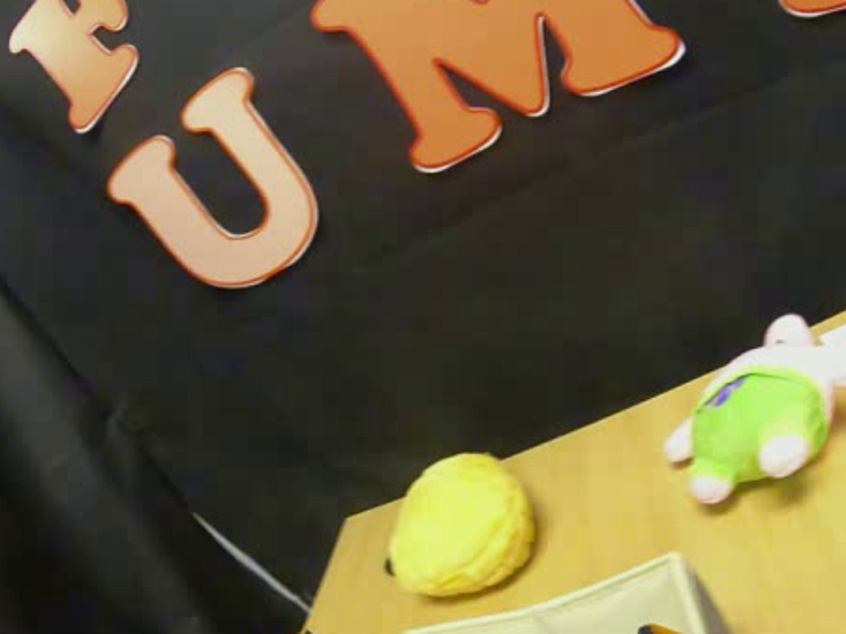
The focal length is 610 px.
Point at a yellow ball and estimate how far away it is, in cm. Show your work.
Position in the image: (462, 537)
Endpoints: (396, 525), (533, 525)
Span in the image = 533 − 396 = 137 px
True span ≈ 14.2 cm
Distance = focal length × true span ÷ span in the image = 610 × 14.2 ÷ 137 = 63.2 cm
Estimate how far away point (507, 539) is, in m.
0.581
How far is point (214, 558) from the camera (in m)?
1.014
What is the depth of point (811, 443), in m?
0.431
